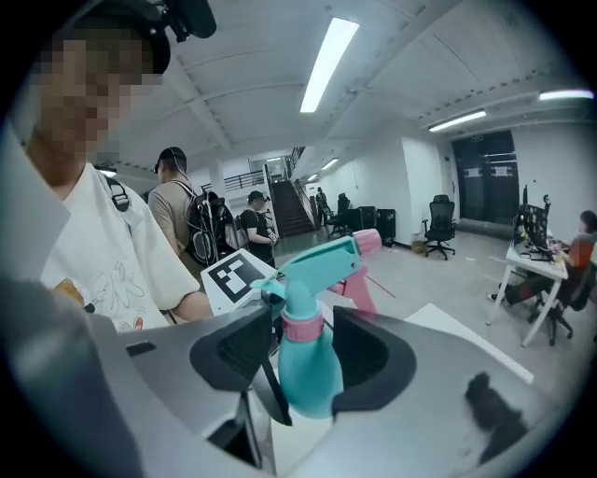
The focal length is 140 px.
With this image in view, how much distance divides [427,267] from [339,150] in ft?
13.612

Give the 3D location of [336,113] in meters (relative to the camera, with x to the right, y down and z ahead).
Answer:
(0.622, -2.306, 2.014)

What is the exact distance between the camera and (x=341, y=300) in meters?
1.878

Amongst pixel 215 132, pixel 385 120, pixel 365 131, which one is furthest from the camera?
pixel 365 131

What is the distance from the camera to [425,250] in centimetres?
240.1

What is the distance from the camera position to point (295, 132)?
105.06 inches

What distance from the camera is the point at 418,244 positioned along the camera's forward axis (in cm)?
254.2

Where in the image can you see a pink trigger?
(358,290)

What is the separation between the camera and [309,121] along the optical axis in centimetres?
234.2

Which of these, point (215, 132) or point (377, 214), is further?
point (377, 214)

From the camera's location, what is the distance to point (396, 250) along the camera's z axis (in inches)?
113.04

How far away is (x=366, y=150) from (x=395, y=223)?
2.090 metres

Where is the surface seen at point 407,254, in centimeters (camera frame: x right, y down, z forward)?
(223.1, 29.9, 258.3)

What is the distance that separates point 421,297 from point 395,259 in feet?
3.944

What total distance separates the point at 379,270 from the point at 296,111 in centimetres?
320.0

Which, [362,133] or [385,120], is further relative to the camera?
[362,133]

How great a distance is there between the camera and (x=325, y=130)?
2.587 meters

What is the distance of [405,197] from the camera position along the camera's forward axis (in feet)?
8.483
